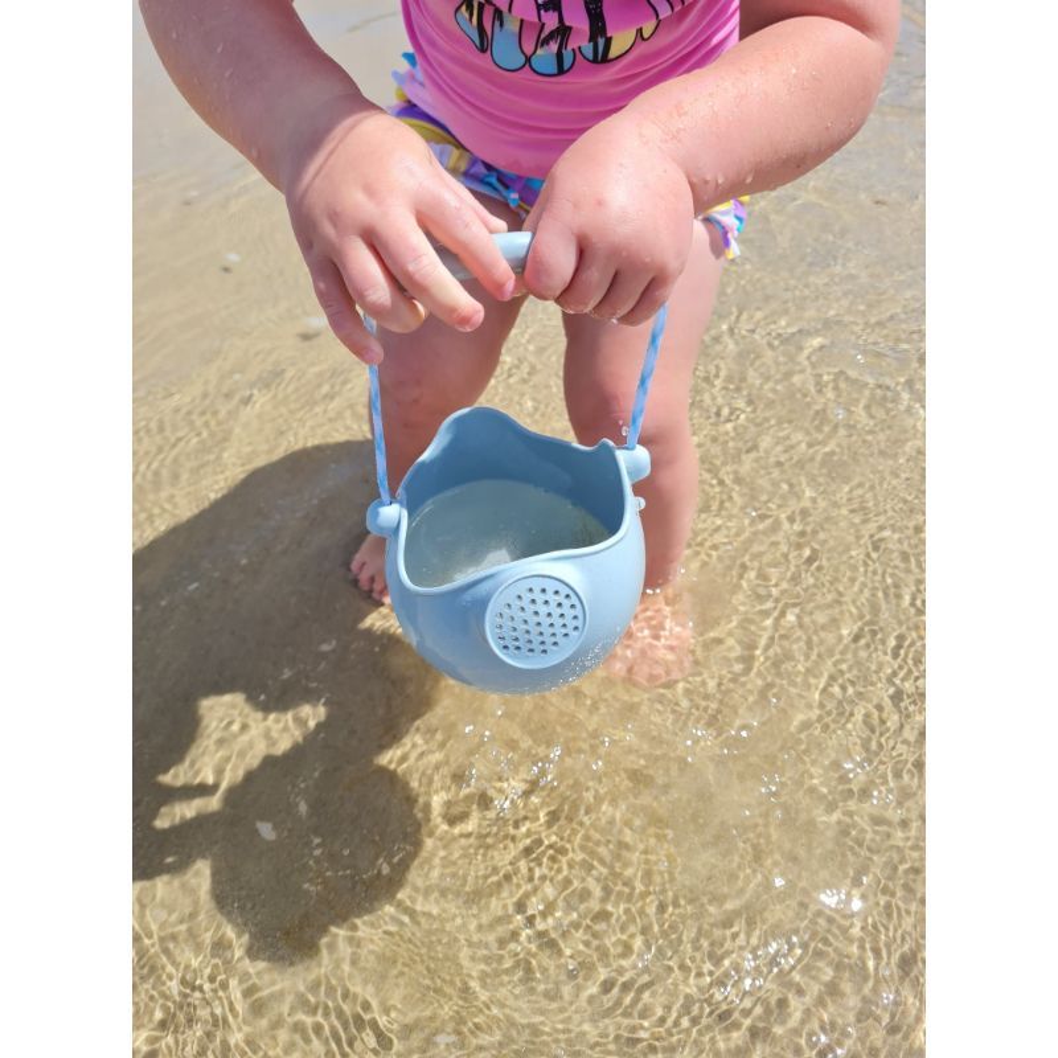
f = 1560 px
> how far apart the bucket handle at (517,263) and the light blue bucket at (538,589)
159 mm
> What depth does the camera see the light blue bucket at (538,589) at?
765 mm
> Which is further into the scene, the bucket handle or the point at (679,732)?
The point at (679,732)
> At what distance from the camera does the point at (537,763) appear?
1041 mm
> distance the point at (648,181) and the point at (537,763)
428 mm
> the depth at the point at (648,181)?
773 mm
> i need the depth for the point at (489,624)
768 mm
